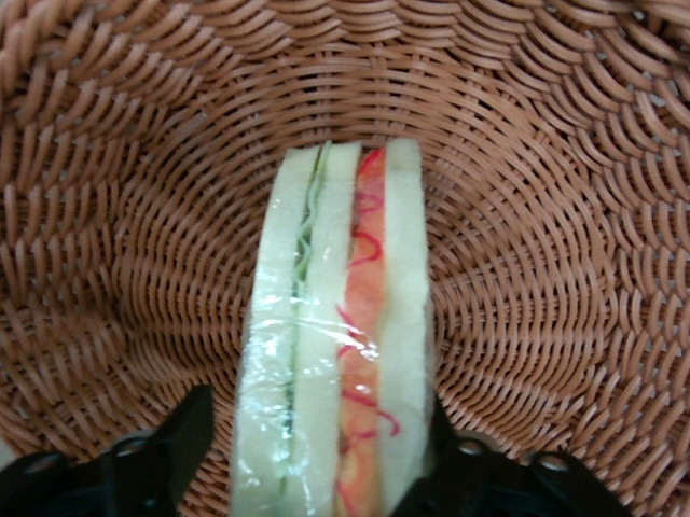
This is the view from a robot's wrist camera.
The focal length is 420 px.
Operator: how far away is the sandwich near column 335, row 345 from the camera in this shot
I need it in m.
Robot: 0.107 meters
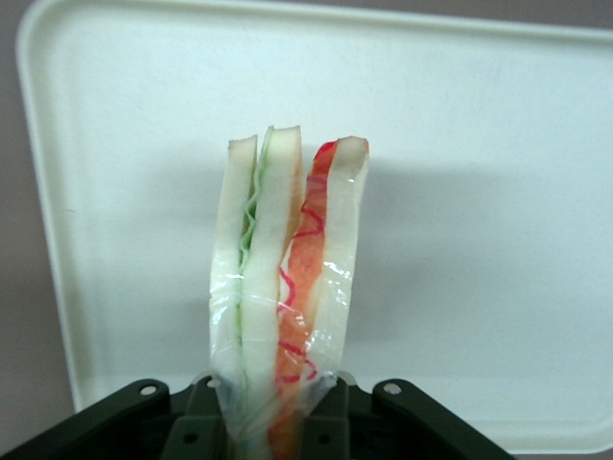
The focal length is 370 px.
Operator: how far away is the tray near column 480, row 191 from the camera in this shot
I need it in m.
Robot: 0.209 meters
